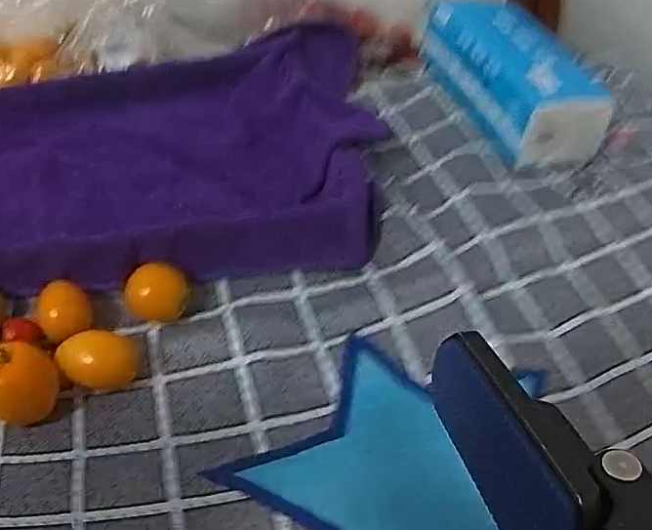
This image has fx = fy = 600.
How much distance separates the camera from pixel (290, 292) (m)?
Pixel (290, 292) sits about 0.338 m away.

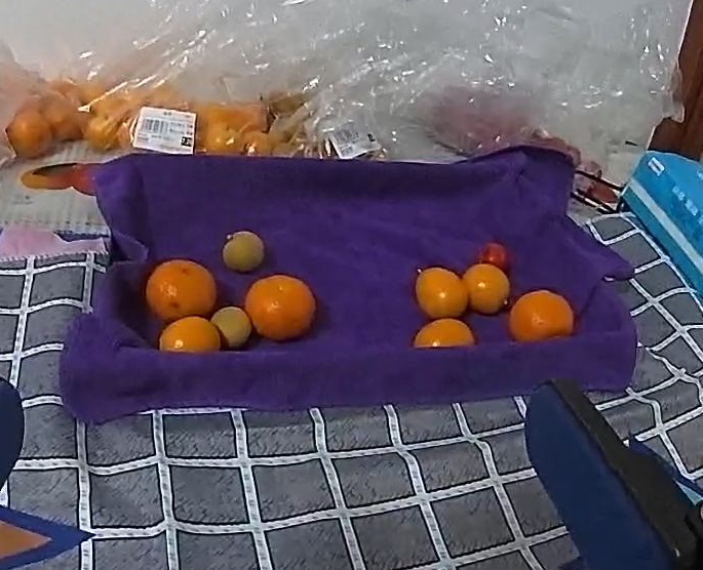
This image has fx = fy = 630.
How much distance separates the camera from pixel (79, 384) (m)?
Pixel (79, 384) sits about 0.295 m away.

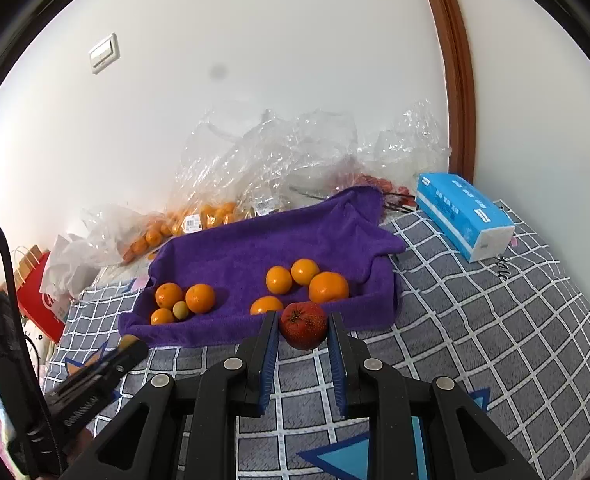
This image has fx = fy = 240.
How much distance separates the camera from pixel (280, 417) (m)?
Pixel (280, 417) sits about 0.168 m away.

